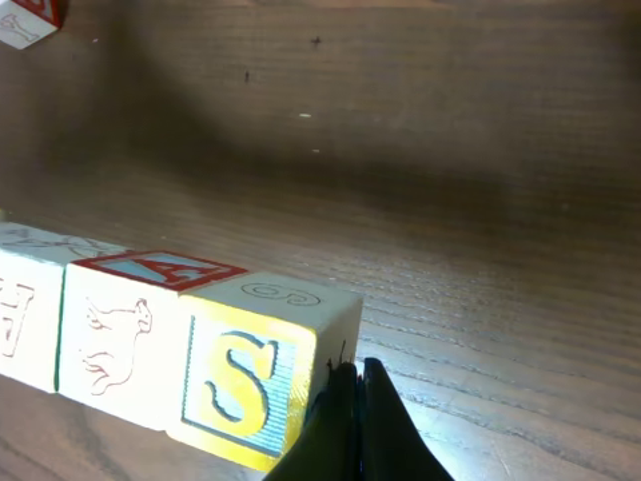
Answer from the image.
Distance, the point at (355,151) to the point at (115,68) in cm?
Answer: 14.3 centimetres.
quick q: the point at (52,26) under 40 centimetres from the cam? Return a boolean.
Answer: True
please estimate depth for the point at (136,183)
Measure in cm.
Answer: 22.8 centimetres.
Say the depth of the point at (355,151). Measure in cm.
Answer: 18.9 centimetres.
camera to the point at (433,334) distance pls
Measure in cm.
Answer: 17.5 centimetres.
